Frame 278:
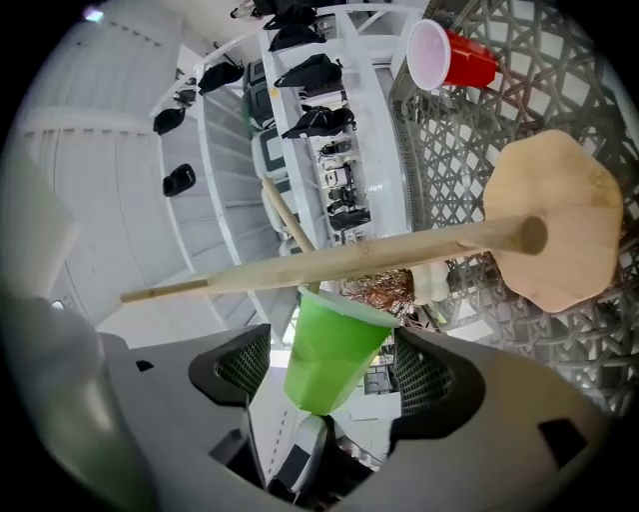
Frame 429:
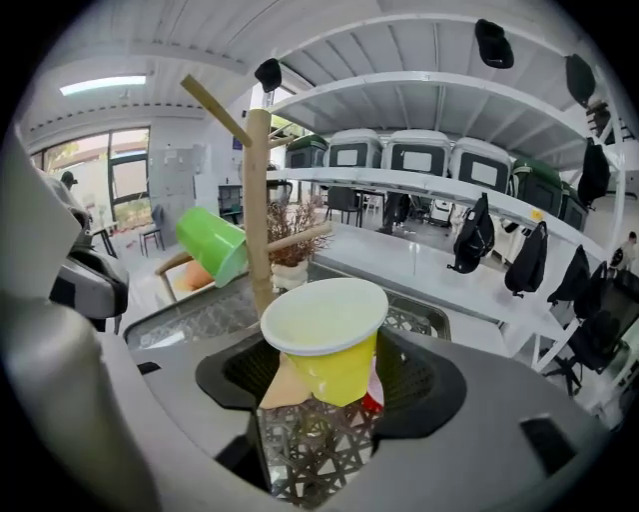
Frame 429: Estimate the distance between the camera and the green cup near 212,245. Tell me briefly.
Maybe 125 millimeters.

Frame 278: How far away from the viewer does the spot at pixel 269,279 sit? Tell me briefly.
The camera is 96 millimeters from the spot at pixel 269,279.

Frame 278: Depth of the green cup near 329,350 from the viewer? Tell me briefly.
Roughly 72 millimeters from the viewpoint.

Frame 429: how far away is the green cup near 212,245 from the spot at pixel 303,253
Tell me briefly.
~270 millimeters

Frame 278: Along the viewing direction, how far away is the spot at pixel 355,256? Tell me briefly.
It's 85 millimeters away.

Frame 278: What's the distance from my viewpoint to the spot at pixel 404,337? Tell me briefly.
Roughly 66 millimeters from the viewpoint.

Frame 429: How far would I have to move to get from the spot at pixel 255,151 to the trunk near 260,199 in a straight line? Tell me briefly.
Around 40 millimeters.

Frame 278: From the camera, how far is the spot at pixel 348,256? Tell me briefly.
Approximately 85 millimeters.

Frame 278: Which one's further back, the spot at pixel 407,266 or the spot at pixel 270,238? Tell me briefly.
The spot at pixel 270,238 is deeper.

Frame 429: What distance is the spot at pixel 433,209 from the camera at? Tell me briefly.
4304 millimeters, roughly.

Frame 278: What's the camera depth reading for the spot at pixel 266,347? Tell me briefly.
The depth is 76 millimeters.

